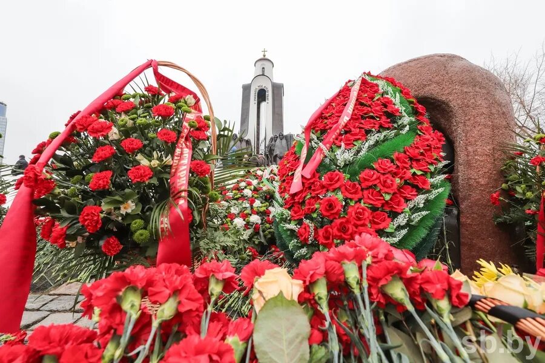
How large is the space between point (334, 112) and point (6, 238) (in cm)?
172

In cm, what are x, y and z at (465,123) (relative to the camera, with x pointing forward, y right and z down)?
(204, 146, -44)

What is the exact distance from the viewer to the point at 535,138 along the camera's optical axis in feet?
6.06

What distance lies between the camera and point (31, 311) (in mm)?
2391

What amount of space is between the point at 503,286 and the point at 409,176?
99 centimetres

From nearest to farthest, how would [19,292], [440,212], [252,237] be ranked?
[19,292], [440,212], [252,237]

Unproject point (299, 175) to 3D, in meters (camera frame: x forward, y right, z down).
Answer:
(1.55, 0.15, -0.03)

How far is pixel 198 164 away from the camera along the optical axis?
1.19m

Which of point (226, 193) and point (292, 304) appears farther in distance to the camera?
point (226, 193)

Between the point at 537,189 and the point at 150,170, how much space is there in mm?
2318

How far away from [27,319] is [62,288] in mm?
1078

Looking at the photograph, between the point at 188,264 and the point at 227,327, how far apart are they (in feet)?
2.27

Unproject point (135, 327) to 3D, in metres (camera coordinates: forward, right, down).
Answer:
(0.46, -0.23, 0.25)

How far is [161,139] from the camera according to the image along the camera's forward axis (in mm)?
1178

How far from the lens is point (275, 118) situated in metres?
18.1

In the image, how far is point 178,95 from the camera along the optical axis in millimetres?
1396

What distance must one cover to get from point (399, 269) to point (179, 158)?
952 mm

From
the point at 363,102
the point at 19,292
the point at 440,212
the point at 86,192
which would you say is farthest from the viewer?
the point at 363,102

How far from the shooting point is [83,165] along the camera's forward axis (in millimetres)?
1237

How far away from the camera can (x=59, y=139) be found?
3.59 feet

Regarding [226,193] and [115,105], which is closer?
[115,105]

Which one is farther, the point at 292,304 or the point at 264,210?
the point at 264,210

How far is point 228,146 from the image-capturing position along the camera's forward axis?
1736 mm
